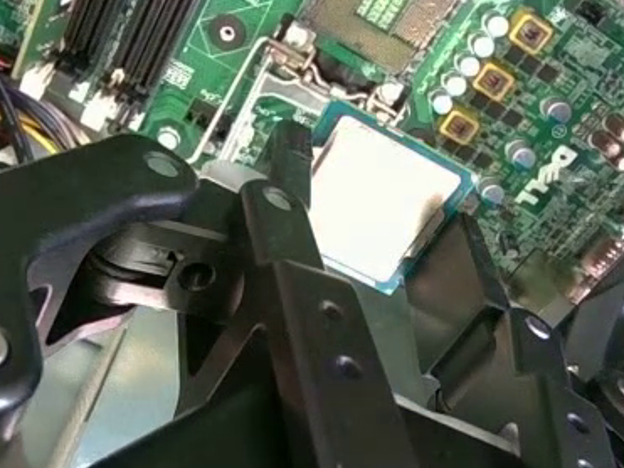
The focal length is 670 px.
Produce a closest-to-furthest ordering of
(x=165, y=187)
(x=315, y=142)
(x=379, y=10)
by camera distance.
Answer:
(x=165, y=187) < (x=315, y=142) < (x=379, y=10)

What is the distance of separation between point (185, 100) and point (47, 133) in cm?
4.9

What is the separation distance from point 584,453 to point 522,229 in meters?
0.174

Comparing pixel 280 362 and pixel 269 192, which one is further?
pixel 269 192

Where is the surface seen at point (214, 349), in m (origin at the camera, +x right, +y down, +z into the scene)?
(-0.015, 0.018, 0.102)

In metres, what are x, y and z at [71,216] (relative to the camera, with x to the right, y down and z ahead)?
(-0.031, -0.002, 0.087)

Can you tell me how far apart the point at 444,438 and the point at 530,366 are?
0.029 m

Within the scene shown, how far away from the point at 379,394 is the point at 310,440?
13mm

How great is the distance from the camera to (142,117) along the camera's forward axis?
0.233 meters

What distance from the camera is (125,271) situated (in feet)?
0.343

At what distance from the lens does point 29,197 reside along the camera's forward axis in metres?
0.087

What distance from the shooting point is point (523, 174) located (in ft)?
0.787

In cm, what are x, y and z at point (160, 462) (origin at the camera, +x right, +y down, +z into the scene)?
(-1.5, 2.2, 6.5)

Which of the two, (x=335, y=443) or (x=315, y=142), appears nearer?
(x=335, y=443)

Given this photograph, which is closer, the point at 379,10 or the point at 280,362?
the point at 280,362

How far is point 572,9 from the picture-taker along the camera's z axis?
0.690ft

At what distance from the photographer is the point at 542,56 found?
21.8 centimetres

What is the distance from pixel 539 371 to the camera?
4.26 inches

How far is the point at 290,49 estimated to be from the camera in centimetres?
21.7

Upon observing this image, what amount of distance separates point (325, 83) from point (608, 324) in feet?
0.385

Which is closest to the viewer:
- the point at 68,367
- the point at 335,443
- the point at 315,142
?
the point at 335,443

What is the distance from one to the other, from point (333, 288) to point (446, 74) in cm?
14.7

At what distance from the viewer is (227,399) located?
0.076 meters
